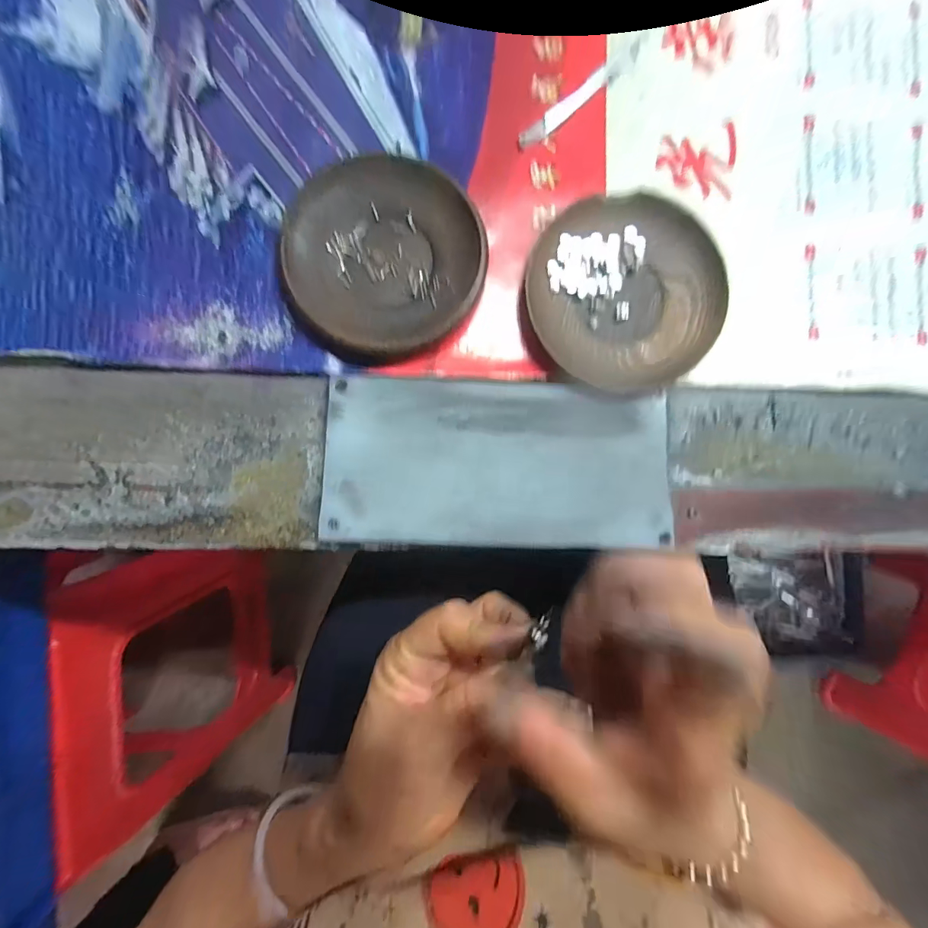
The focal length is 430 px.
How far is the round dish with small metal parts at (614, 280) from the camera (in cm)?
25.5
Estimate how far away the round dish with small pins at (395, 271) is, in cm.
24.9
